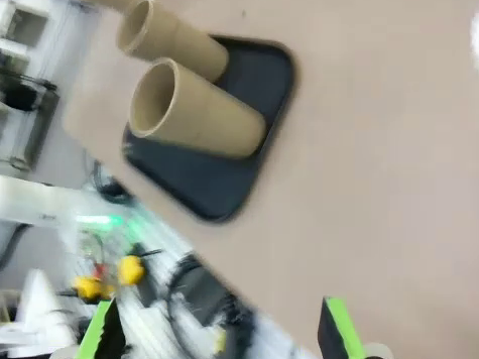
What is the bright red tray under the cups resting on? The tray is black, and it's on a tabletop.
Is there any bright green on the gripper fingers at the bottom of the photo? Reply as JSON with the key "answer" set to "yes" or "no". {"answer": "yes"}
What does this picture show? Tan cups sit on a dark tray on a beige tabletop, with gripper fingers at the bottom edge and blurry equipment in the background.
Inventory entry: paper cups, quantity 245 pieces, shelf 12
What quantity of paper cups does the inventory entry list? 245 pieces
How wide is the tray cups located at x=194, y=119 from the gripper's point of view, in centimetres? 7.8 centimetres
